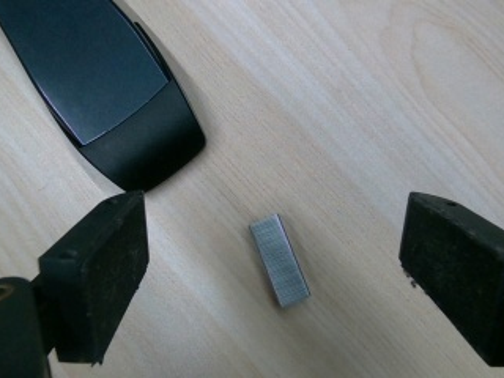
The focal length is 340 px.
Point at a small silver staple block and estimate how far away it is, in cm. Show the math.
Pixel: (282, 266)
Endpoints: (263, 219), (295, 300)
Size in pixels = sqrt((295 - 263)^2 + (300 - 219)^2) = 87 px
Actual size: about 3.4 cm
Distance = focal length * actual size / size in pixels = 340 * 3.4 / 87 = 13.3 cm
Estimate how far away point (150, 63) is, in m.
0.136
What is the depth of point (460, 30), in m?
0.147
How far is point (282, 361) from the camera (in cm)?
13.8
